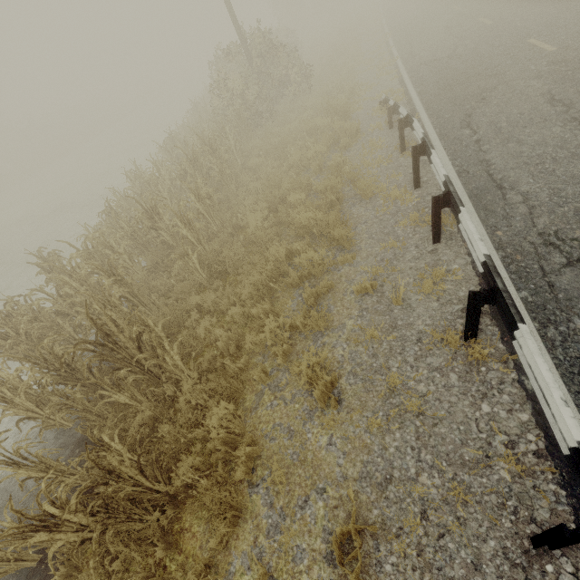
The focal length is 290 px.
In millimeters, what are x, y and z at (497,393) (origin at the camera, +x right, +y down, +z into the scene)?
(2360, 1178, 3291)

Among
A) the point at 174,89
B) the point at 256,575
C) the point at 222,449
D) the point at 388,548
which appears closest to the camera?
the point at 388,548

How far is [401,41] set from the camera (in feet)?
52.7

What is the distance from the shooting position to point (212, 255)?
283 inches

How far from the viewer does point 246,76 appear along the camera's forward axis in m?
14.1

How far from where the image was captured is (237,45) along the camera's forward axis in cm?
1350

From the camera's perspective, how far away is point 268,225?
24.9 feet

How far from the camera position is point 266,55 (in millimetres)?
13438

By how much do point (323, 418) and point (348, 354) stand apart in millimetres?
973

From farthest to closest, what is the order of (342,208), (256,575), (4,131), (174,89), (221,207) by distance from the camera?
(174,89) > (4,131) > (221,207) > (342,208) > (256,575)

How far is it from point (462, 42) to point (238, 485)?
16756mm

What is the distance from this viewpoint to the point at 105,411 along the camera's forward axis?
5008 millimetres

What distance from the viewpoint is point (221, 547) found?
3045 mm

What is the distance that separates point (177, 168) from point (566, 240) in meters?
10.7

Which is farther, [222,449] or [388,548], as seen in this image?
[222,449]

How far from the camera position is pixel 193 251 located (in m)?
8.01

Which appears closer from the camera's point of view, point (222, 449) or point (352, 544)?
point (352, 544)

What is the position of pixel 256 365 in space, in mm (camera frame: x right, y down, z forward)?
(-551, 1261, 4832)

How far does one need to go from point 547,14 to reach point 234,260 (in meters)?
14.5

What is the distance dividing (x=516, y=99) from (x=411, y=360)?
25.0ft

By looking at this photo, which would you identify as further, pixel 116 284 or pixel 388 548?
pixel 116 284

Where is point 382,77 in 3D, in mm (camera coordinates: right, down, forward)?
(4242, -9704, 13242)
